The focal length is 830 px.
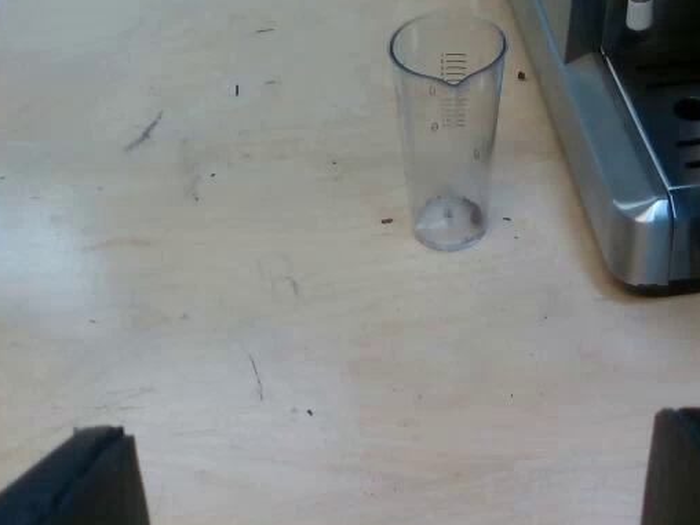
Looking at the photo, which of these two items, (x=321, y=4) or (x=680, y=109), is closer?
(x=680, y=109)

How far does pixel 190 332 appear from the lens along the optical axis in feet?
1.382

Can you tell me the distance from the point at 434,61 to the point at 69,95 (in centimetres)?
28.5

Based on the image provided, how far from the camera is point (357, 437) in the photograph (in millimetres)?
370

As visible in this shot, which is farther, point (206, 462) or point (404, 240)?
point (404, 240)

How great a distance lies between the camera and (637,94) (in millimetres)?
426

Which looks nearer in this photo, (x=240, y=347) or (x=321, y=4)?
(x=240, y=347)

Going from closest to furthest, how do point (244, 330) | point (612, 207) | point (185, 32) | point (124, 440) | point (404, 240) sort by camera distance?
point (124, 440)
point (612, 207)
point (244, 330)
point (404, 240)
point (185, 32)

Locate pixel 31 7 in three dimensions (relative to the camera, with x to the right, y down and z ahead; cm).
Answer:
(-24.2, -19.3, 65.4)

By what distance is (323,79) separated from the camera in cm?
55.6

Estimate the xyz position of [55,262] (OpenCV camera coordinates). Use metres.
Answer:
(-0.161, 0.000, 0.465)

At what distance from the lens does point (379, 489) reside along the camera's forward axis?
1.156 feet

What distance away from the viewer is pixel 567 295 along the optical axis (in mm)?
414

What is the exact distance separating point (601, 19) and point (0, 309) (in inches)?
13.73

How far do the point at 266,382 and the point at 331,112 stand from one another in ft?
0.673

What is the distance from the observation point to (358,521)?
1.127ft

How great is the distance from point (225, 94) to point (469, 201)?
0.212 metres

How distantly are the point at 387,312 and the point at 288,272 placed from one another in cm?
6.1

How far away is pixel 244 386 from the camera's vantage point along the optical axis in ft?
1.299

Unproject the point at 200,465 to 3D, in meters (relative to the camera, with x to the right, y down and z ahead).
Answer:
(-0.066, 0.090, 0.370)

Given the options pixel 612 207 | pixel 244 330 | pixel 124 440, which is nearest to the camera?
pixel 124 440

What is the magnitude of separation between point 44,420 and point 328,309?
144mm

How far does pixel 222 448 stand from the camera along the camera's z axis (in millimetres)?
374
